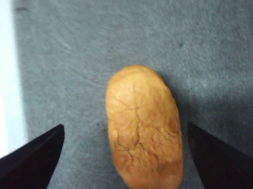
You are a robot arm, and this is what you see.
Q1. quick check: the potato at column 144, row 131 left or right of the tool tip
A1. right

Q2. How far does the hand have to reach forward to get level with the potato at column 144, row 131?
A2. 7 mm

Q3. In the wrist cam view, is the potato at column 144, row 131 up or down from where the gripper points, and by how much?
A3. down 6 mm

